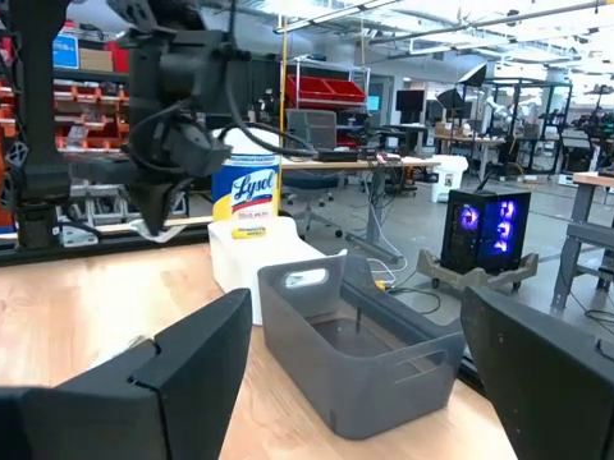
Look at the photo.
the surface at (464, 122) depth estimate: 4.8 m
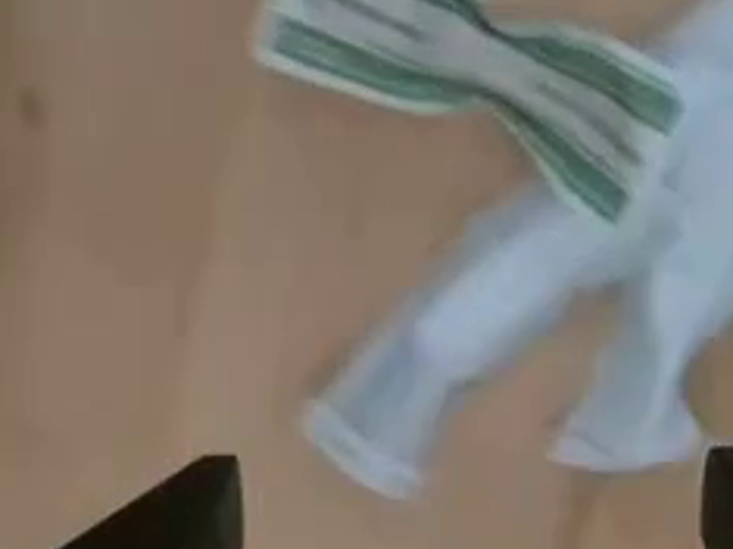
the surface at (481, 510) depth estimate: 0.2 m
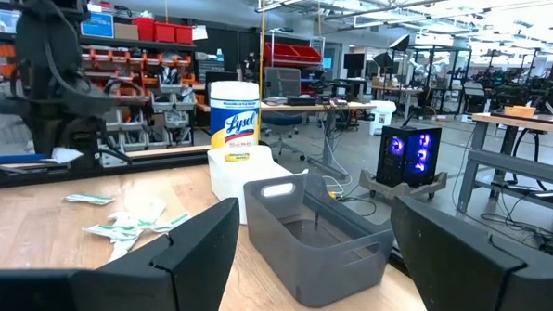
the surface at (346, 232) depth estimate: 0.4 m
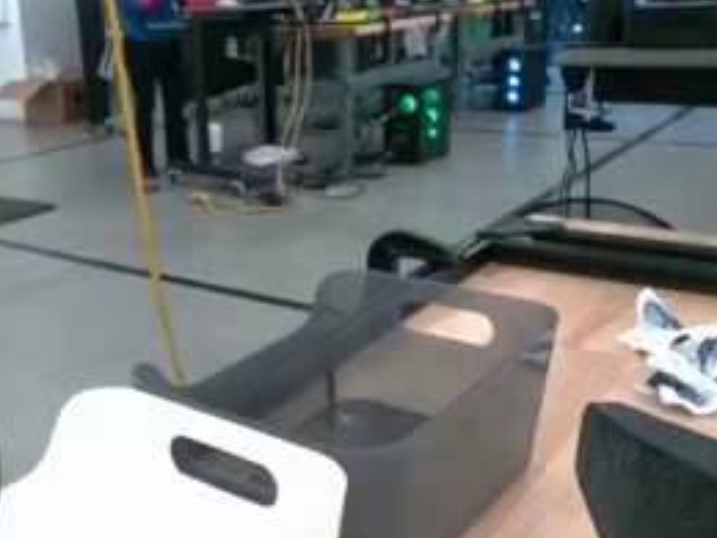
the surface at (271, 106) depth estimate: 4.4 m
